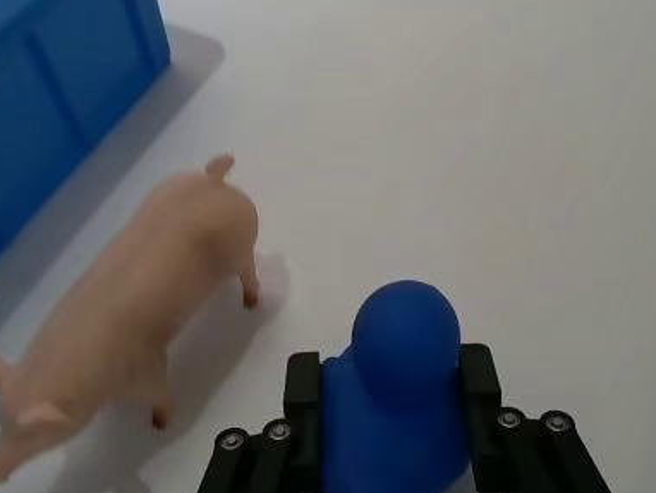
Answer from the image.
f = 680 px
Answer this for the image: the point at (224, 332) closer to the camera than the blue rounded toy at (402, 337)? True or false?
False

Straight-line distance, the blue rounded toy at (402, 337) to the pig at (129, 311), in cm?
6.5 centimeters

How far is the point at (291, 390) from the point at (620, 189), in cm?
14.7 centimeters

